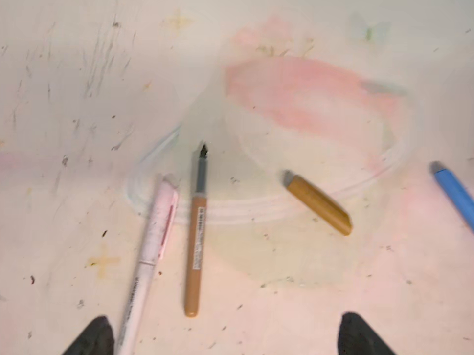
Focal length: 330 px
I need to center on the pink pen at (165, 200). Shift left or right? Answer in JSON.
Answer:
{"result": "left"}
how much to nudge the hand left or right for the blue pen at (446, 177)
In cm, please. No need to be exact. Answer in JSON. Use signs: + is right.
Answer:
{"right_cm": 19}
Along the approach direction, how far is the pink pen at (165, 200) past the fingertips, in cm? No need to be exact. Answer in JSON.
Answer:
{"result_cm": 15}
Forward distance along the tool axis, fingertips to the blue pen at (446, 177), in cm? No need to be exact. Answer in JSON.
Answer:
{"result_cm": 17}
